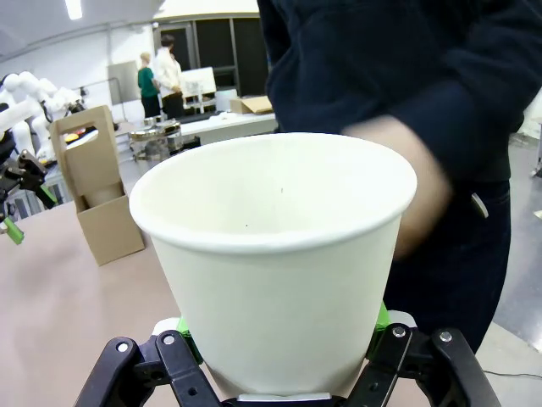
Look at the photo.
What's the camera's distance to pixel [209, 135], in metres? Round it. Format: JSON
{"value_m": 1.48}
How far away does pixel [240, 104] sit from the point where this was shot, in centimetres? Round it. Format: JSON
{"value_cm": 171}
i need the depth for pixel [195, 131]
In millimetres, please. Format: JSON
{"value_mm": 1428}
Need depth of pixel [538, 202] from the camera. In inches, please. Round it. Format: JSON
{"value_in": 88}
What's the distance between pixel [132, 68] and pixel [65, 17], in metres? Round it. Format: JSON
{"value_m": 1.82}
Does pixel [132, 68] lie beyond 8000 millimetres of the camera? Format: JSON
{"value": false}
